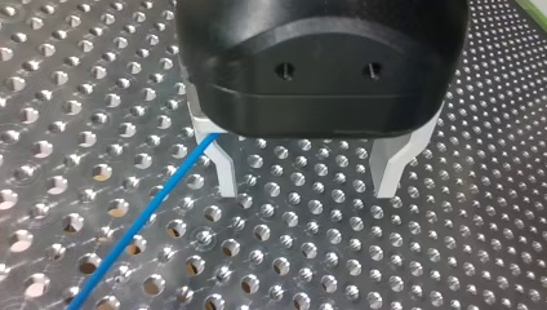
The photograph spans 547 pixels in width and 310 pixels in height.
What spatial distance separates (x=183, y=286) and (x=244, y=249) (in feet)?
0.115

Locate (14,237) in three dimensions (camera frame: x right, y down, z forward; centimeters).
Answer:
(-10.7, 2.8, 16.0)

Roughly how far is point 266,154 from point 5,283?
14.0 centimetres

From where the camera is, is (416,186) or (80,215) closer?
(80,215)

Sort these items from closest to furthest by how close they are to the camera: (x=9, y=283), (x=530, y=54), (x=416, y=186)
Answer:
(x=9, y=283) < (x=416, y=186) < (x=530, y=54)

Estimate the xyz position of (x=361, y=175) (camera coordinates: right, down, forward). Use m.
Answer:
(0.056, 0.005, 0.260)

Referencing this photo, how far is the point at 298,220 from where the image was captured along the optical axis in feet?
0.725

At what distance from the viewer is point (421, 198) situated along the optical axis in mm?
272

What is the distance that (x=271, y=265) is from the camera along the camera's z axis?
200mm

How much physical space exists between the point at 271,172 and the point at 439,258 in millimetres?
121

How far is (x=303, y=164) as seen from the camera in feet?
0.806

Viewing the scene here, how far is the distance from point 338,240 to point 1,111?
0.183m

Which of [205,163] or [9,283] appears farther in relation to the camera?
[205,163]

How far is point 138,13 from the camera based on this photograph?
0.253 meters

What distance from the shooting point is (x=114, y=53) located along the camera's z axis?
0.752 ft

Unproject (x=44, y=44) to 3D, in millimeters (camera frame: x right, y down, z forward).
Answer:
(-126, -66, 213)

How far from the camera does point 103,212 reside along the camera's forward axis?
0.180 metres

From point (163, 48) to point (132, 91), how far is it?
4.2 centimetres

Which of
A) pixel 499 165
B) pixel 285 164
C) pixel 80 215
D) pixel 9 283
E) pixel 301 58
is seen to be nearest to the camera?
pixel 301 58

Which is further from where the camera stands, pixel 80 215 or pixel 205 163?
pixel 205 163

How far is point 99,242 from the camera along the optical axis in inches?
6.80

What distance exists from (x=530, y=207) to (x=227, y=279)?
10.46 inches

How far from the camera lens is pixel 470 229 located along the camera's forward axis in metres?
0.276
